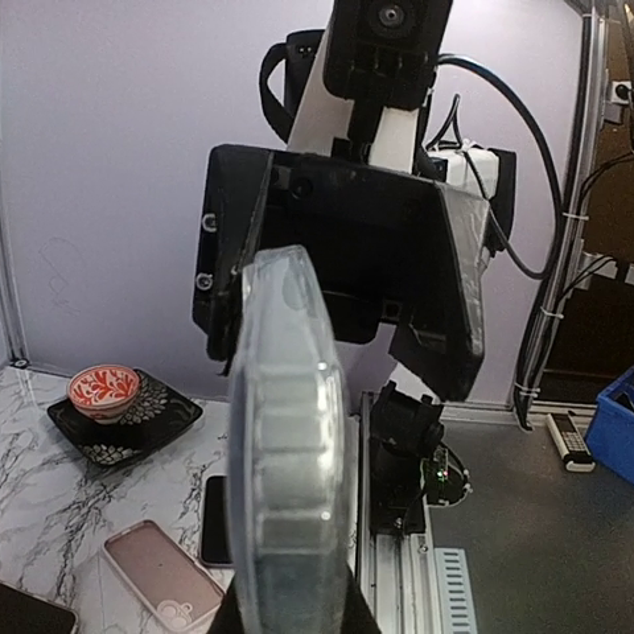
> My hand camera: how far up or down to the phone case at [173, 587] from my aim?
down: 33.5 centimetres
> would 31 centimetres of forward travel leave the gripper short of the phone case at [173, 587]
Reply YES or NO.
NO
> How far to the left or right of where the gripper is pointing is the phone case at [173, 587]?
left: 12.5 centimetres
